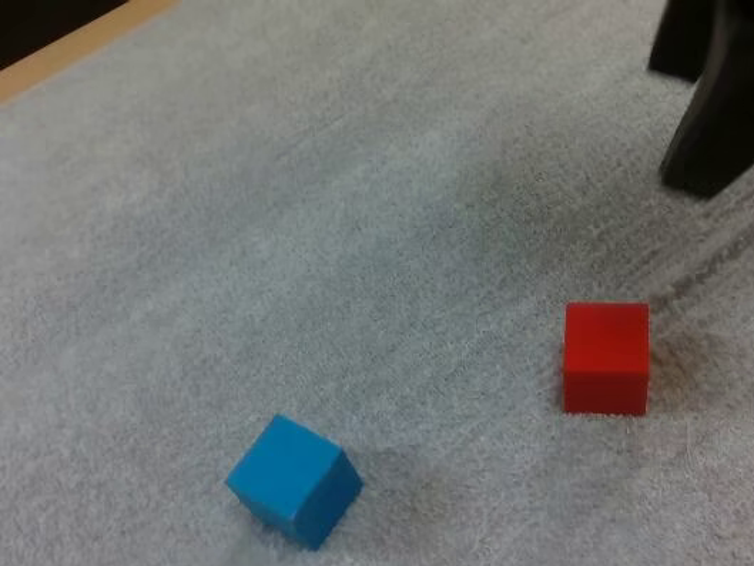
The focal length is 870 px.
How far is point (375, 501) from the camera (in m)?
0.312
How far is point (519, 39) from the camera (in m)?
0.434
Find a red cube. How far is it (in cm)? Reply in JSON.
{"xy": [606, 358], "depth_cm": 29.4}
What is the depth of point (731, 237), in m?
0.361
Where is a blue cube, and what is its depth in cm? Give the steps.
Position in the image: (295, 481)
Edge pixels: (251, 448), (343, 515)
Apparent size = sqrt((343 - 251)^2 + (515 - 448)^2) = 114 px
Actual size: about 4.0 cm
Distance from the camera = focal length * actual size / apparent size = 870 * 4.0 / 114 = 30.5 cm
